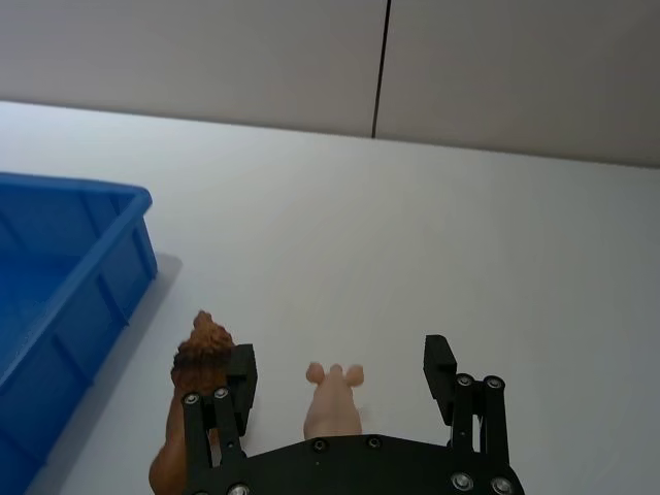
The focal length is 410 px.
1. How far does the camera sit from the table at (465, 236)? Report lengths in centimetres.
Its depth is about 37.2 centimetres.
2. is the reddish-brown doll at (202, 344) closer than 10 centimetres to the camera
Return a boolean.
False
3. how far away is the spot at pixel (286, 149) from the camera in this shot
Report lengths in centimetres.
I'd say 47.6 centimetres.
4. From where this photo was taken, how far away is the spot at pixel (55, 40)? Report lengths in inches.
Around 19.2 inches.
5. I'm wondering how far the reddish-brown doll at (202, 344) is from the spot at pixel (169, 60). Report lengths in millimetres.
Around 421 millimetres, point to point.
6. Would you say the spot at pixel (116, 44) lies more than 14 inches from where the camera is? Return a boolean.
True
